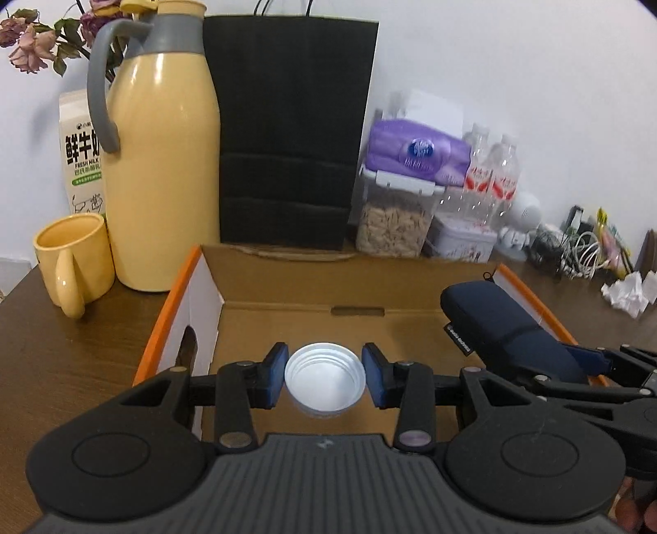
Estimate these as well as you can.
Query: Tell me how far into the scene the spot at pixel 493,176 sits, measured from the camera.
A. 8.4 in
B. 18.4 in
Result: B
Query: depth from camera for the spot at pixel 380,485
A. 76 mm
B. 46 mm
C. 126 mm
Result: B
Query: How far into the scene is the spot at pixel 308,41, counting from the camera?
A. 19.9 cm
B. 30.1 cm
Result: B
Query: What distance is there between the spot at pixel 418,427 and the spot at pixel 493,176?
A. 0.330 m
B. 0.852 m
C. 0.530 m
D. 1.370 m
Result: C
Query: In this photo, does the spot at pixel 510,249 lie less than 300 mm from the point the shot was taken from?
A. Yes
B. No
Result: B
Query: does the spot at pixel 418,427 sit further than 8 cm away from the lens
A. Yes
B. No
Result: B
